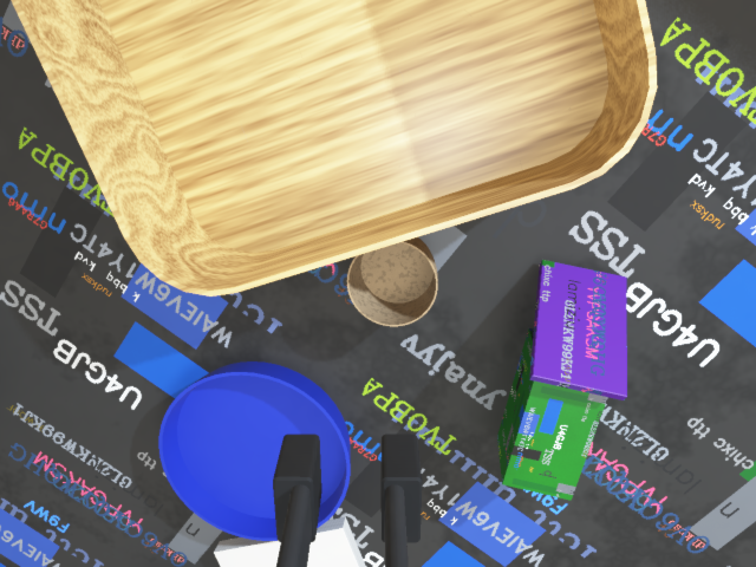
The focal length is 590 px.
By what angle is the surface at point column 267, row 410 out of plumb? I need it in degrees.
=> 90 deg.
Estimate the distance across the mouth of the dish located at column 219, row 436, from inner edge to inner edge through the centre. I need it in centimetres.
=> 13.0 cm.
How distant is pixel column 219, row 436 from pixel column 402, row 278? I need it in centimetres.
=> 18.0 cm.
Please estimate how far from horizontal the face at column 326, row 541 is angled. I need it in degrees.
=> 0 deg.
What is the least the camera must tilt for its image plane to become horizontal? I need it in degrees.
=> 20 deg.
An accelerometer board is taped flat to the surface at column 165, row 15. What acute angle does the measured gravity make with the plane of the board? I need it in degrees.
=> 90 deg.
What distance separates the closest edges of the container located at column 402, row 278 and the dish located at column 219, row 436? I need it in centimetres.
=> 7.4 cm.
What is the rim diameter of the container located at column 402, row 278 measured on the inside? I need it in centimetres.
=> 5.0 cm.
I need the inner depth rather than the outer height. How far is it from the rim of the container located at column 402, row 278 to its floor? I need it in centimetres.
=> 3.0 cm.
